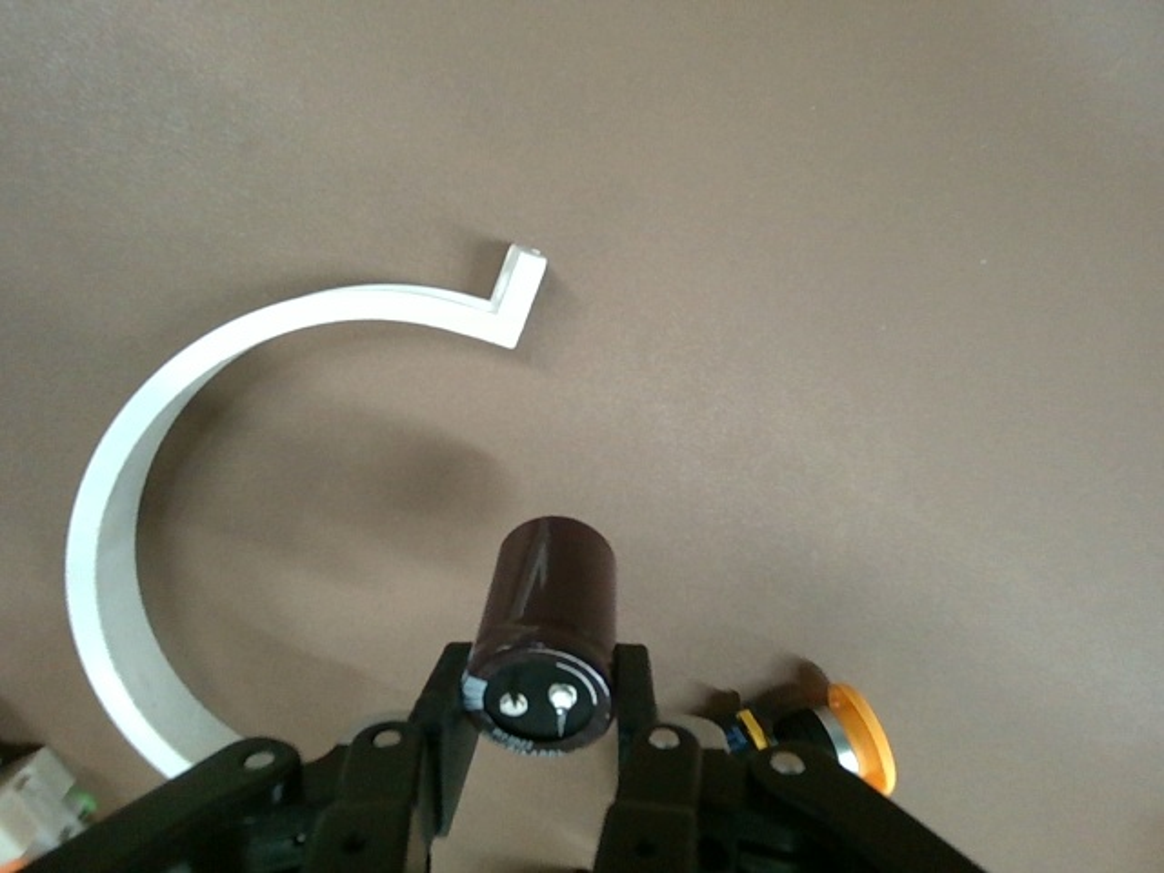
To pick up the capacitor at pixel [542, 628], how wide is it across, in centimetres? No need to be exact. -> Maybe 3 centimetres.
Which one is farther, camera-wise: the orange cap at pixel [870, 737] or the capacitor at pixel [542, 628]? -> The orange cap, I'd say.
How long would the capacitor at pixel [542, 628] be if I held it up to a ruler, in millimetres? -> I'd say 54 millimetres.
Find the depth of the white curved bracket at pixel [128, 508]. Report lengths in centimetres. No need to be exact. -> I'd estimate 18 centimetres.
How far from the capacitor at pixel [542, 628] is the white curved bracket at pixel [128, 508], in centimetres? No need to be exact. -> Roughly 12 centimetres in a straight line.
